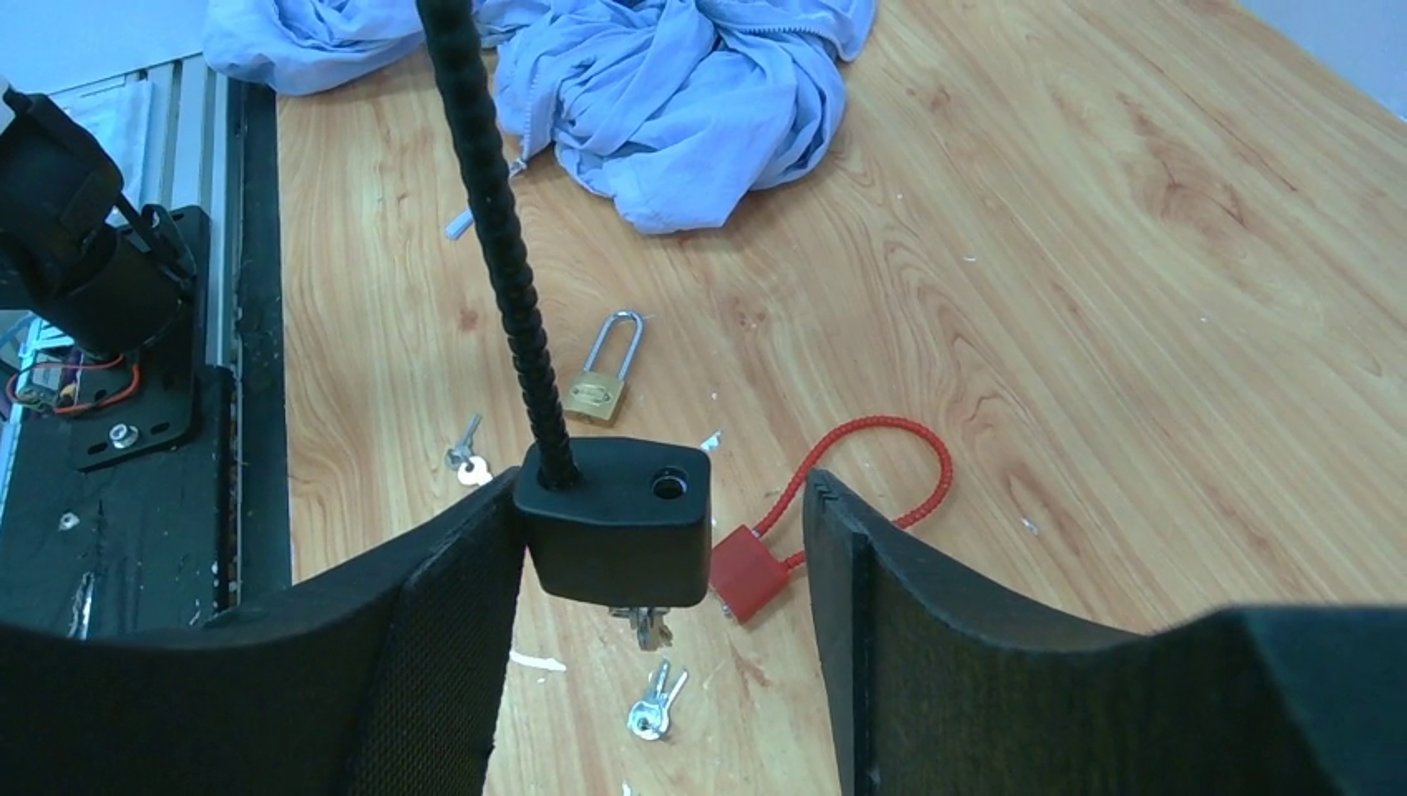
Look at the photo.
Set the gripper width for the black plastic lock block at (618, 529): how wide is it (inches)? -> 1.3 in
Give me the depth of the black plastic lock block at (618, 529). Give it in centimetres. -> 12.3 cm
